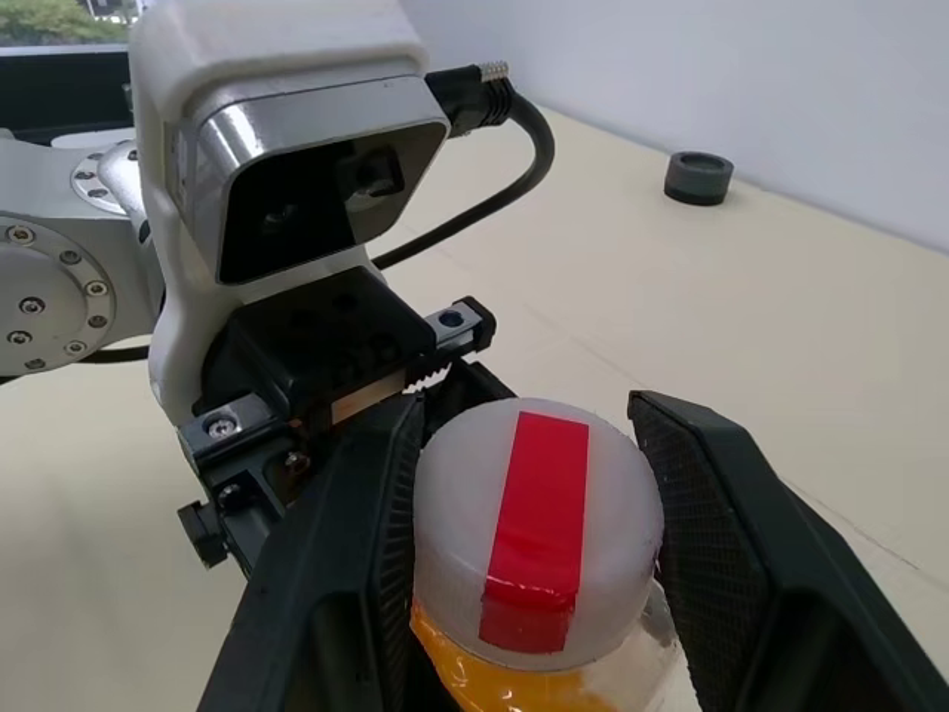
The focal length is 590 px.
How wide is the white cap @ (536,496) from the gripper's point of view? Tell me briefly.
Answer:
3.4 cm or so.
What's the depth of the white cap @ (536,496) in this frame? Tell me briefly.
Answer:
About 8.1 cm.
